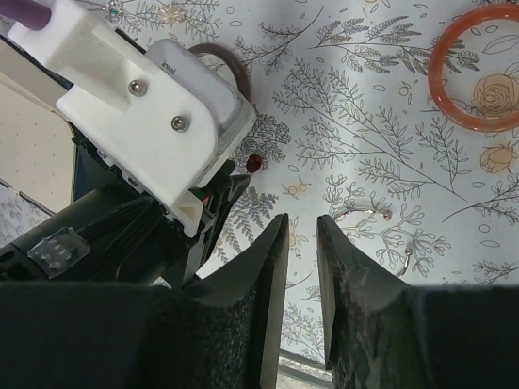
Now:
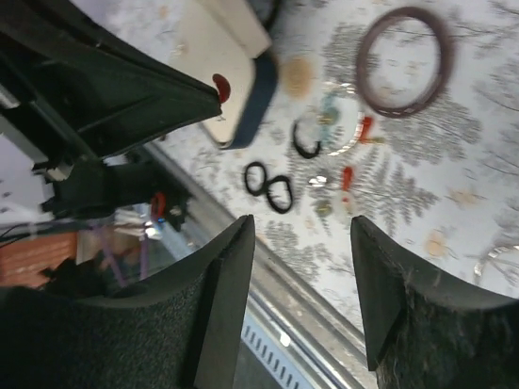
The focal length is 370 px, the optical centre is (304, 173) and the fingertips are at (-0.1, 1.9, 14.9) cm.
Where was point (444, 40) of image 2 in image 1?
[238, 66]
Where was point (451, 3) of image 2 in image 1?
[234, 35]
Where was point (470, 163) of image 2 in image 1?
[290, 159]
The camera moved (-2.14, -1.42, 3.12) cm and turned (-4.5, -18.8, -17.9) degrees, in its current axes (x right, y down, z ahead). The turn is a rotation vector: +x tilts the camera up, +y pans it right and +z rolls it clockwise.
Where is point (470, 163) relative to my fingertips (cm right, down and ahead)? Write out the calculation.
In image 1: (290, 159)
Lens distortion: small
With the camera's turn undone = (290, 159) rotated by (4.5, 18.8, 17.9) degrees = (423, 144)
Disparity in x = 423 - 470 = -47 px
Pixels from centre = 423 - 304 = 119 px
Depth = (focal length × move right - pixels from centre × move ahead) / disparity = (370 × (-2.14) - 119 × 3.12) / (-47) = (-791.8 - 371.28) / (-47) = -1163.08 / (-47) = 24.7 cm
Right of the camera = (x - centre x) × depth / focal length = (470 - 304) × 24.7 / 370 = 11.1 cm
Down from the camera = (y - centre y) × depth / focal length = (163 - 173) × 24.7 / 370 = -0.7 cm
Offset = (right, down, depth) - fingertips = (11.1, -0.7, 24.7) - (-0.1, 1.9, 14.9) = (11.2, -2.6, 9.8) cm
Would the fingertips close on that exact spot? no
